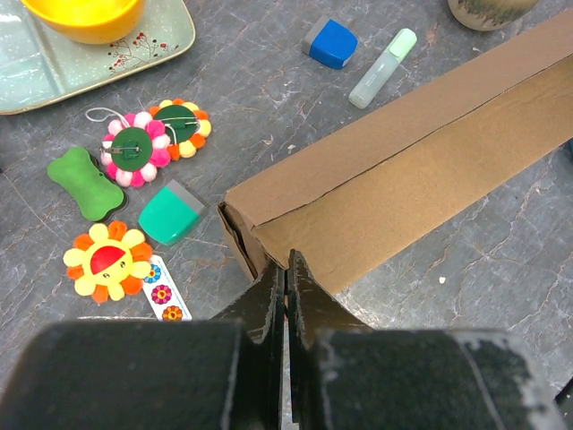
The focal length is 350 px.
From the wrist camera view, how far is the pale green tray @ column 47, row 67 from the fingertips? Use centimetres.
35.6 centimeters
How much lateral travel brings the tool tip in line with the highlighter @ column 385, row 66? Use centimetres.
10.6 centimeters to the right
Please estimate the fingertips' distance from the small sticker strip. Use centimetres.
21.0 centimeters
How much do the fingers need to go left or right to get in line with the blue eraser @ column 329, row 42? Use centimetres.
4.3 centimeters to the right
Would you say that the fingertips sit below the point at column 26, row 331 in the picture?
no
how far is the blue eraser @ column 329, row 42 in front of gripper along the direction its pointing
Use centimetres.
30.6 centimeters
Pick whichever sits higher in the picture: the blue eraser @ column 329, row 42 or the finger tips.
the blue eraser @ column 329, row 42
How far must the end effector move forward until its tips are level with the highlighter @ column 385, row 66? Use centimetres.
29.3 centimeters
